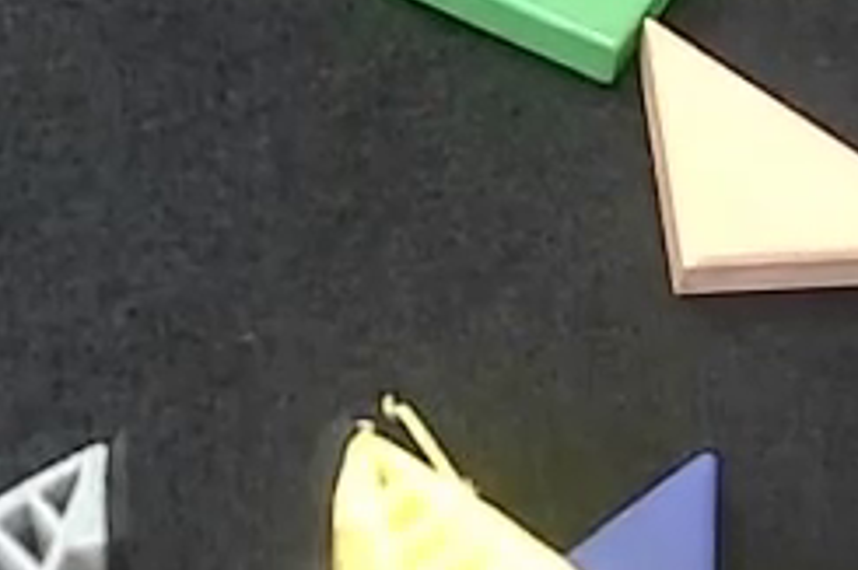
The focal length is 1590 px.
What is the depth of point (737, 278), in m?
0.180
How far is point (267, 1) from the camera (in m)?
0.210
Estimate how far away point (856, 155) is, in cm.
18.1
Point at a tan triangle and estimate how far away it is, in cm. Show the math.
Location: (775, 208)
Edges: (725, 293), (828, 135)
Span in the image = sqrt((828 - 725)**2 + (293 - 135)**2) = 189 px
Physical span ~ 2.2 cm
Depth = focal length * physical span / span in the image = 1590 * 2.2 / 189 = 18.5 cm
